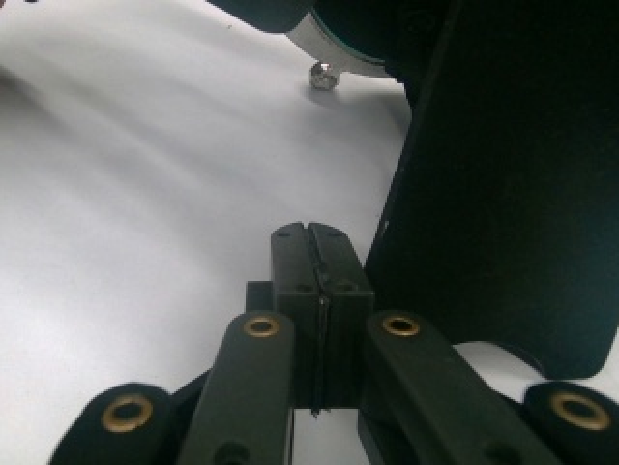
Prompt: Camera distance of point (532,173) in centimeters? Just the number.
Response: 10.5

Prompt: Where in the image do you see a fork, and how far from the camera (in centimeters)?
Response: Can't see any fork

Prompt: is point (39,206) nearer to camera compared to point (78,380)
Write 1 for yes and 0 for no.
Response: 0

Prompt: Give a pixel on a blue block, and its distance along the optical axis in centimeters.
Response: Blue block not visible

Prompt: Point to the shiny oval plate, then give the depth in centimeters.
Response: No shiny oval plate in this image

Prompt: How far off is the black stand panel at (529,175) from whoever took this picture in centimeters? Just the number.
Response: 10.5

